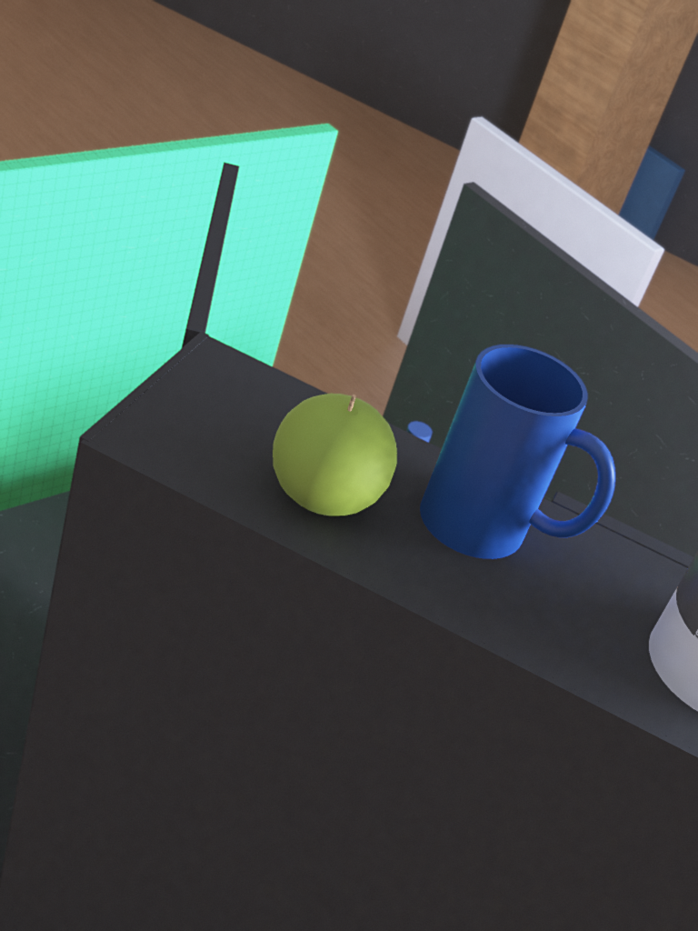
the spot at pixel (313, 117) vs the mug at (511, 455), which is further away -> the spot at pixel (313, 117)
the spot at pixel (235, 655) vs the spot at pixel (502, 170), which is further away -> the spot at pixel (502, 170)
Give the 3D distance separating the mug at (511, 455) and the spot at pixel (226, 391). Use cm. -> 20.8 cm
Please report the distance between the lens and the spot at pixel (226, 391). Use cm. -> 88.2 cm
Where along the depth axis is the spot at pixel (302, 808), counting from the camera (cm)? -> 88.9 cm
